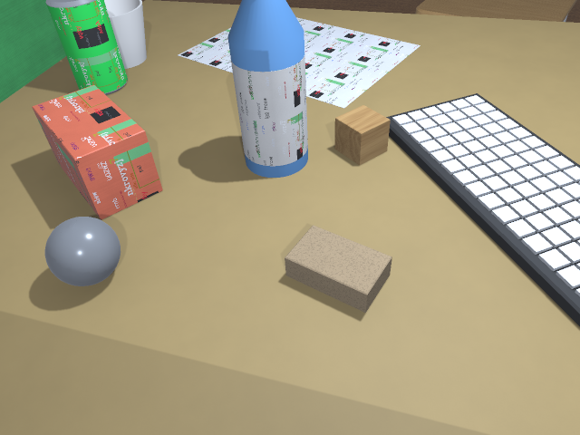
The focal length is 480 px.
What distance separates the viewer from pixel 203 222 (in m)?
0.454

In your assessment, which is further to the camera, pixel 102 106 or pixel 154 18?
pixel 154 18

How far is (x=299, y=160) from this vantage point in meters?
0.496

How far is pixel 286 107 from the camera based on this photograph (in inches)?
17.57

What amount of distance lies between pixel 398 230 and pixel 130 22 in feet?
1.579

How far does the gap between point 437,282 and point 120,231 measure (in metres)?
0.287

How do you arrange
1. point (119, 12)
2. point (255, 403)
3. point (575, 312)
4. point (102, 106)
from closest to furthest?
point (255, 403) → point (575, 312) → point (102, 106) → point (119, 12)

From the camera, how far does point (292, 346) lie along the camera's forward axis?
351mm

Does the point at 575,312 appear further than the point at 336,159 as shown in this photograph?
No

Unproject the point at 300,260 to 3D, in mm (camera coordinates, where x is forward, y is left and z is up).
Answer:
(380, -8, -34)

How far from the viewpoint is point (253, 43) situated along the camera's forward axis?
1.331 ft

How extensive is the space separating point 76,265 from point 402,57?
1.718ft

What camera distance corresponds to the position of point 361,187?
479 mm

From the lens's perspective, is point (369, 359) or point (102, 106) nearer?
point (369, 359)

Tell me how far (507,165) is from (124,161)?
363mm

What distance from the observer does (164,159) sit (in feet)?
1.745

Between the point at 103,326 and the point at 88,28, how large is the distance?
394 mm

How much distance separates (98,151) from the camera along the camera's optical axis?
1.393ft

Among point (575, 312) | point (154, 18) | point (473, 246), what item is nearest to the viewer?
point (575, 312)

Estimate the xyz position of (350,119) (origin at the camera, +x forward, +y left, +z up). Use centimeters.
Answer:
(49.8, -6.2, 10.2)

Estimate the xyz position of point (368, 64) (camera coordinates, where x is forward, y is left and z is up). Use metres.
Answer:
(0.674, -0.109, 0.213)

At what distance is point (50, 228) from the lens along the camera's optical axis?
1.505 ft

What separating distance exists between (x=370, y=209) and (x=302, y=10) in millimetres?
526
